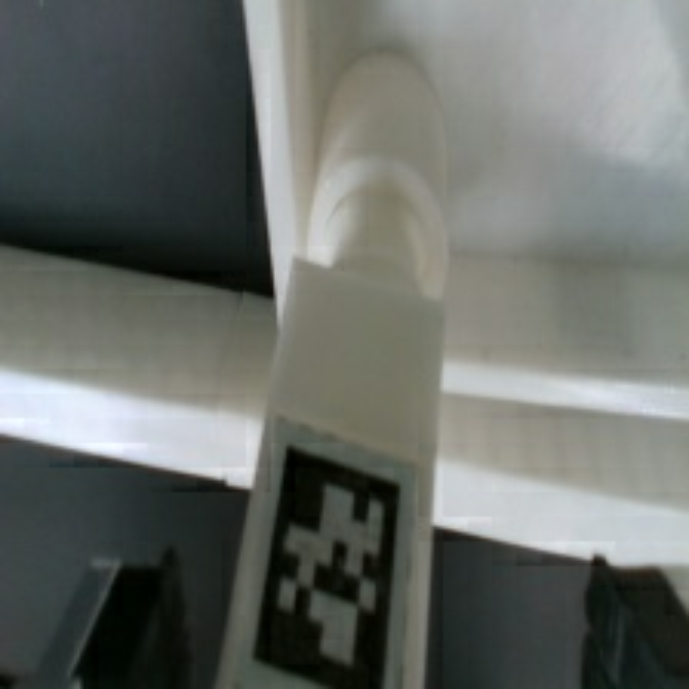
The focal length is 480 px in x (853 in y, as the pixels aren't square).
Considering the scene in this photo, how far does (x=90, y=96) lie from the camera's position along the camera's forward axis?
0.140m

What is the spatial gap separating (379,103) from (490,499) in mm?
79

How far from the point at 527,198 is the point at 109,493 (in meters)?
0.200

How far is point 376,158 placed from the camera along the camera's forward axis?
0.103 meters

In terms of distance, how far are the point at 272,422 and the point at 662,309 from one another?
11.3cm

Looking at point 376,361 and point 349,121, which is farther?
point 349,121

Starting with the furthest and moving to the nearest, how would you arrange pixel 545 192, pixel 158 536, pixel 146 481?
1. pixel 158 536
2. pixel 146 481
3. pixel 545 192

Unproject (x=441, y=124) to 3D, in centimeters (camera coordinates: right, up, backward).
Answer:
(2.3, 3.1, -12.4)

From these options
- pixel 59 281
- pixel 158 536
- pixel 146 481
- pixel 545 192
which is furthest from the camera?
pixel 158 536

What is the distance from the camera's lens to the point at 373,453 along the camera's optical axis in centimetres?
8.5

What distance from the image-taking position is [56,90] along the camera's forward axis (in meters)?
0.141

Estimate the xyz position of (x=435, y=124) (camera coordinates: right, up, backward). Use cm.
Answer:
(2.1, 2.9, -11.9)

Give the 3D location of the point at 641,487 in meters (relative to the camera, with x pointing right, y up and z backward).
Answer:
(0.085, -0.024, -0.142)

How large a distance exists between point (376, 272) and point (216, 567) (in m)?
0.185

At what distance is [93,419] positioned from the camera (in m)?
0.154

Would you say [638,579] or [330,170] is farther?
[330,170]

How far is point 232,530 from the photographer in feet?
0.766

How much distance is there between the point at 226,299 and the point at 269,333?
0.056ft

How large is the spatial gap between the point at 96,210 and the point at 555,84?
0.138 metres

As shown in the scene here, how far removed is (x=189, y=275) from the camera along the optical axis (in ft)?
0.544

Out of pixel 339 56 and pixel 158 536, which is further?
pixel 158 536

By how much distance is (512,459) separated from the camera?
5.59 inches

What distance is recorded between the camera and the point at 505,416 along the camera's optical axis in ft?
0.470
